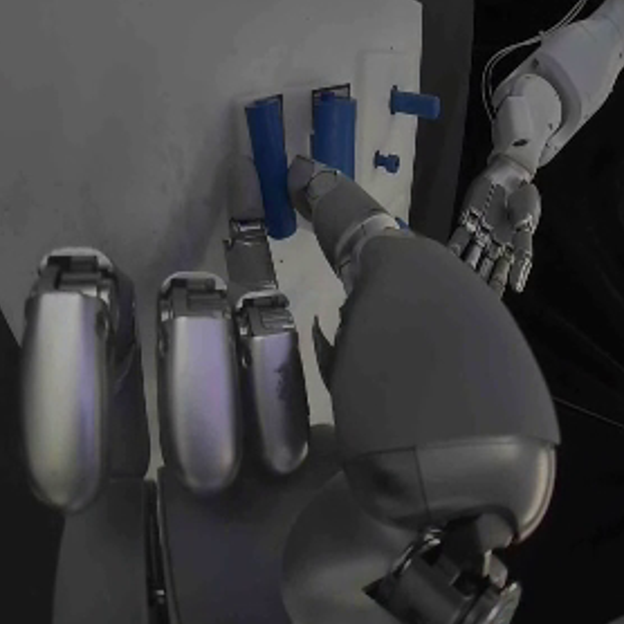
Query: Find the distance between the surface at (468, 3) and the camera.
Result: Estimated at 434 millimeters.
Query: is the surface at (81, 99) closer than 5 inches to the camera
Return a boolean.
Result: True
